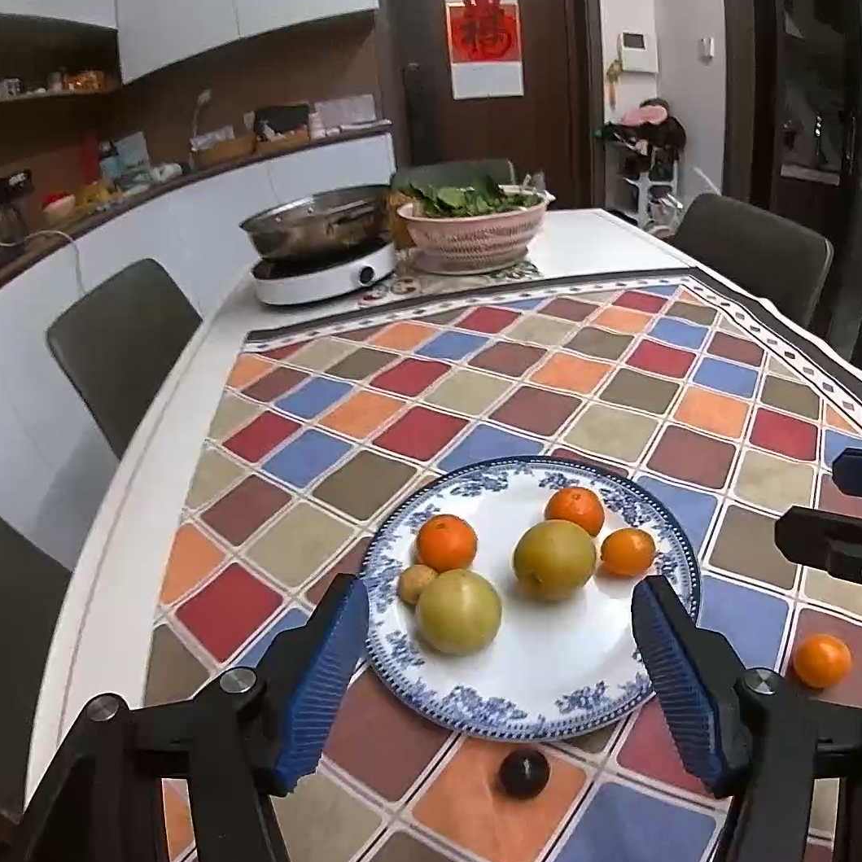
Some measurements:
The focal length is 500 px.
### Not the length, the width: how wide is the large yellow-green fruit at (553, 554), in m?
Maybe 0.050 meters.

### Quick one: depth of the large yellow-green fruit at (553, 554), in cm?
The camera is 28.0 centimeters from the large yellow-green fruit at (553, 554).

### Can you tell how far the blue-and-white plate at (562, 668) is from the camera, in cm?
I'd estimate 26.4 centimeters.

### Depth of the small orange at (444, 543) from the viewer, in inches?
12.1 inches.

